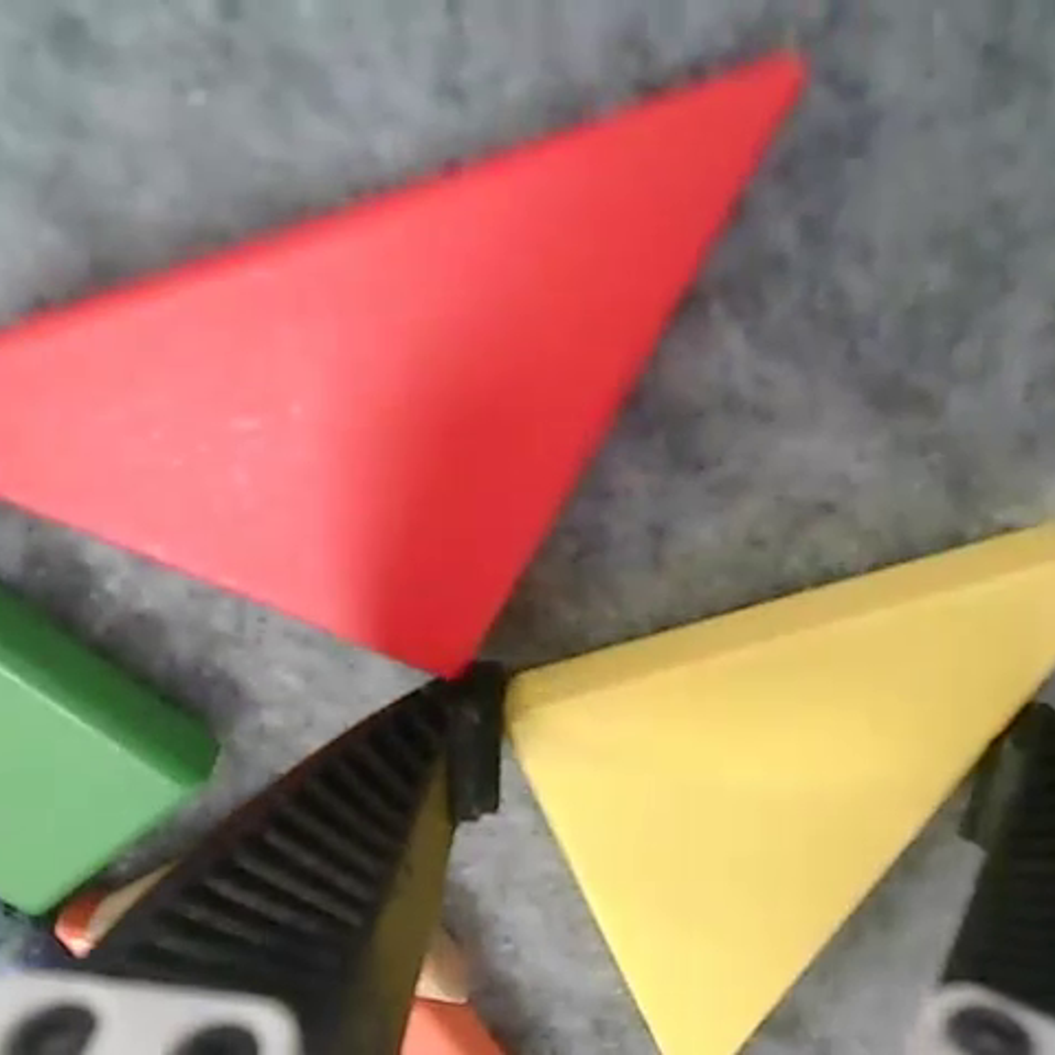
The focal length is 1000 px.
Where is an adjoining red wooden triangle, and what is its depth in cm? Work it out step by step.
Pixel: (343, 416)
Edges: (312, 219), (468, 659)
Span in pixels = √((468 - 312)² + (659 - 219)²) = 467 px
Real span ≈ 4.7 cm
Depth = focal length · real span / span in pixels = 1000 · 4.7 / 467 = 10.1 cm
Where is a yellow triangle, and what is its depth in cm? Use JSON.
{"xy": [735, 770], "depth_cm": 11.4}
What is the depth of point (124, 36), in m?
0.088
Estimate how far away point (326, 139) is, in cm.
9.1
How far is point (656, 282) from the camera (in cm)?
8.9
